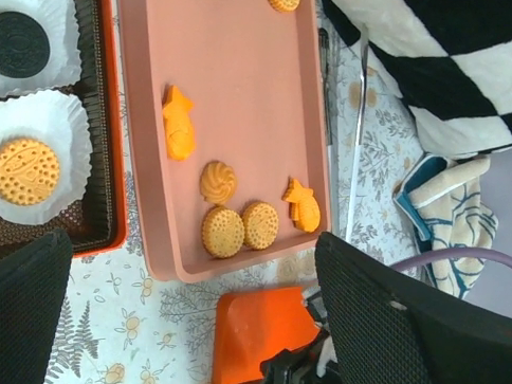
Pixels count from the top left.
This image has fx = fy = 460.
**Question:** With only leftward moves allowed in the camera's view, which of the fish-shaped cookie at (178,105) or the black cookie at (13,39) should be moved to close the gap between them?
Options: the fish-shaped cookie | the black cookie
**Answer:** the fish-shaped cookie

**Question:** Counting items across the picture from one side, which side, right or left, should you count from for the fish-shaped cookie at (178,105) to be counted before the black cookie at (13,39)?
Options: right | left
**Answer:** right

